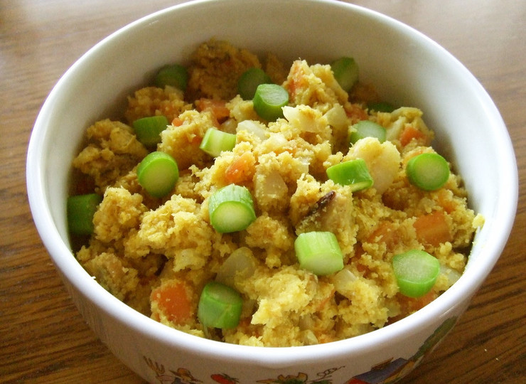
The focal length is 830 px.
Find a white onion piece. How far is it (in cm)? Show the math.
Position in the image: (237, 267)
Edge pixels: (217, 281), (252, 254)
Apparent size = sqrt((252 - 217)^2 + (281 - 254)^2) = 44 px
True size ≈ 1.1 cm
Depth = focal length * true size / apparent size = 830 * 1.1 / 44 = 20.8 cm
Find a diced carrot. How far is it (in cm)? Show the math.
Position in the image: (174, 301)
Edge pixels: (160, 286), (190, 318)
Apparent size = sqrt((190 - 160)^2 + (318 - 286)^2) = 44 px
True size ≈ 1.1 cm
Depth = focal length * true size / apparent size = 830 * 1.1 / 44 = 20.8 cm
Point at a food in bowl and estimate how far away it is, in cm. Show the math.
Position in the image: (267, 202)
Edge pixels: (77, 182), (480, 225)
Apparent size = sqrt((480 - 77)^2 + (225 - 182)^2) = 405 px
True size ≈ 10.8 cm
Depth = focal length * true size / apparent size = 830 * 10.8 / 405 = 22.1 cm
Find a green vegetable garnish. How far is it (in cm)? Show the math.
Position in the image: (231, 209)
Edge pixels: (217, 231), (244, 187)
Apparent size = sqrt((244 - 217)^2 + (231 - 187)^2) = 52 px
True size ≈ 1.3 cm
Depth = focal length * true size / apparent size = 830 * 1.3 / 52 = 20.8 cm
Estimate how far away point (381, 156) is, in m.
0.23
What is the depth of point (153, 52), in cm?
25.5
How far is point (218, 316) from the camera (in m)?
0.20
